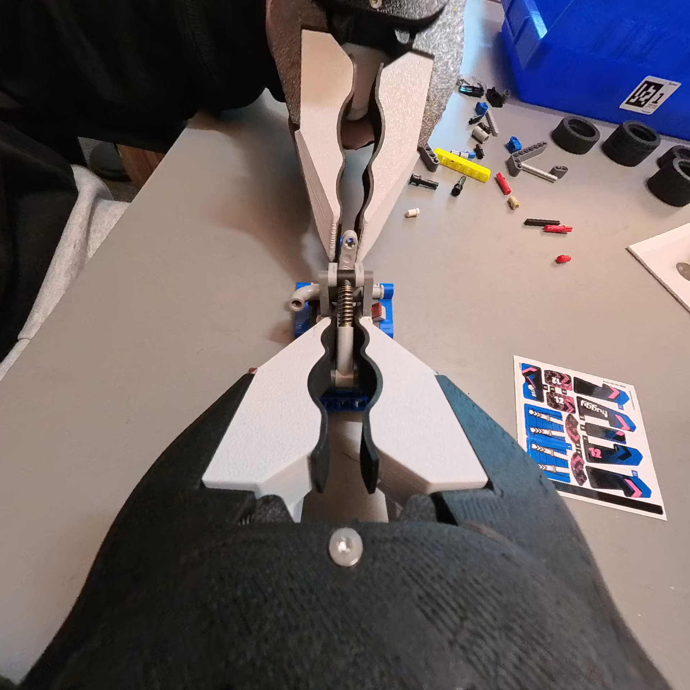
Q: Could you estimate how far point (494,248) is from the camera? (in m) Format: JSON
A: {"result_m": 0.23}
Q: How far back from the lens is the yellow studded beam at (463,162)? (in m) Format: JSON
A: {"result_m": 0.26}
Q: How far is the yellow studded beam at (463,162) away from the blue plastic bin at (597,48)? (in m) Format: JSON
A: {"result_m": 0.20}
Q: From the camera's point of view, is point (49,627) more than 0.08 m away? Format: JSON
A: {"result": true}
